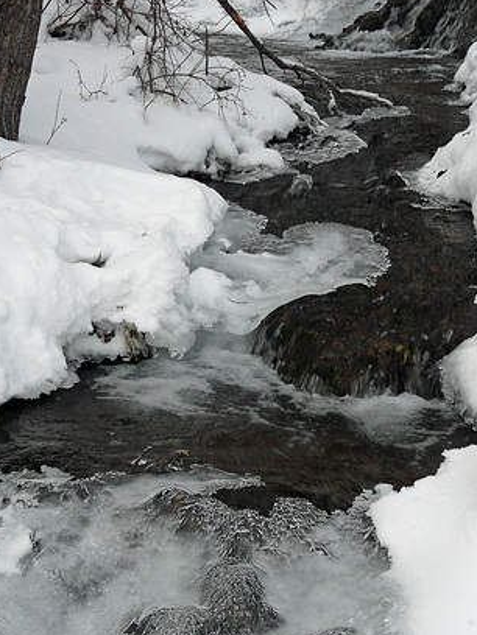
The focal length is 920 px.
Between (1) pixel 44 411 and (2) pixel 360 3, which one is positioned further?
(2) pixel 360 3

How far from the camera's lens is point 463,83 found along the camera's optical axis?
9868 mm

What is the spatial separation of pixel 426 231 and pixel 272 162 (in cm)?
190

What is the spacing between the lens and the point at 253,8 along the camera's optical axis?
1594cm

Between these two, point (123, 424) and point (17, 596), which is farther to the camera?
point (123, 424)

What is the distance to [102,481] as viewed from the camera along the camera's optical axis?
11.9ft

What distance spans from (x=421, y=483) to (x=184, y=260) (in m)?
2.22

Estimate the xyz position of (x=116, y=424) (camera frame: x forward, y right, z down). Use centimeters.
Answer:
(410, -55, 48)

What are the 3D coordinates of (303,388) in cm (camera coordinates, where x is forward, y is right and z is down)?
(452, 32, 35)

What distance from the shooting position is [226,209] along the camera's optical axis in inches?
248

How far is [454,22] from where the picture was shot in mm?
11994

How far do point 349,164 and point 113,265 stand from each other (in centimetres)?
330

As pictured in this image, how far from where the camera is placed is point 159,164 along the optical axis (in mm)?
7026

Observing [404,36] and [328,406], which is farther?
[404,36]

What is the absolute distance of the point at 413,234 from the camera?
19.7 ft

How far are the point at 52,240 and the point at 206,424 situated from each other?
51.9 inches

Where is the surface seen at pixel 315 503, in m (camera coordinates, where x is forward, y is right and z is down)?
(3.59, 0.30, 0.73)

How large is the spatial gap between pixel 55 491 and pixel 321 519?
3.40ft

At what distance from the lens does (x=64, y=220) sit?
4953 millimetres

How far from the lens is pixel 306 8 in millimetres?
14692

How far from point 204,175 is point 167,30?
7.61ft

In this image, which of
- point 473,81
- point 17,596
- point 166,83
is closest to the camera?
point 17,596

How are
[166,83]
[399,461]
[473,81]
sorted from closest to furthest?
[399,461]
[166,83]
[473,81]
